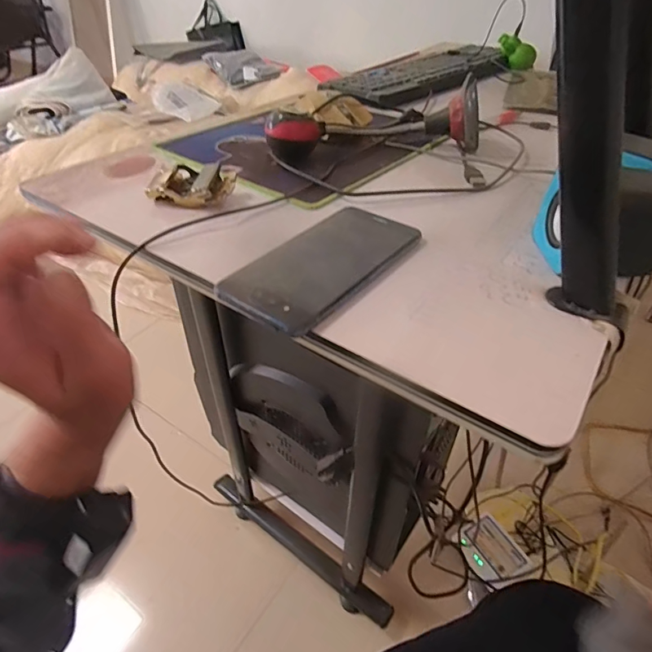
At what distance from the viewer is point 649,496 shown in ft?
2.944

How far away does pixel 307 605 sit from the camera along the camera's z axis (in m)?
0.766

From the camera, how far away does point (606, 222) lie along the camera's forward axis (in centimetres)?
24.7

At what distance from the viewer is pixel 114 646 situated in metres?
0.721

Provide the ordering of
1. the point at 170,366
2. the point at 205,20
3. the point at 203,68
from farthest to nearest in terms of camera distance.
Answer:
the point at 205,20 > the point at 203,68 > the point at 170,366

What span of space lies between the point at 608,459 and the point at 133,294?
137.0 centimetres

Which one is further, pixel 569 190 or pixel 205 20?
pixel 205 20

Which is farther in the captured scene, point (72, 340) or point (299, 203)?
point (299, 203)

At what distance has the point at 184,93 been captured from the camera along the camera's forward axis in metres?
1.621

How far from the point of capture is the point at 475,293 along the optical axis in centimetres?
29.1

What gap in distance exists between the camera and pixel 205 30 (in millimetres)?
2251

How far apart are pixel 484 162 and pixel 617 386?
1222 millimetres

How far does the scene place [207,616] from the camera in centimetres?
76.5

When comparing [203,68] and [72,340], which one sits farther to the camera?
[203,68]

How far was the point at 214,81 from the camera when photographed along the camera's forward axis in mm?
1889

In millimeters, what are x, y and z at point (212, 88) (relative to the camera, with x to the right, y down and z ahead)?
(-487, -1016, 1877)

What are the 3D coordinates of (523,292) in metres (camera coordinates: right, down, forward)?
(0.132, -0.022, 0.293)

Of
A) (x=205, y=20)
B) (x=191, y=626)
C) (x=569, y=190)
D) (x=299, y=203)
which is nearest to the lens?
(x=569, y=190)

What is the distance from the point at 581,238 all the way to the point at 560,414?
0.109 metres

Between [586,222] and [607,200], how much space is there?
16 mm

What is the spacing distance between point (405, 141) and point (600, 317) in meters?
0.328

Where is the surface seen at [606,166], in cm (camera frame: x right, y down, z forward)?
(14.9, -8.5, 23.3)

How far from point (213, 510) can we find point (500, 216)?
2.581 ft
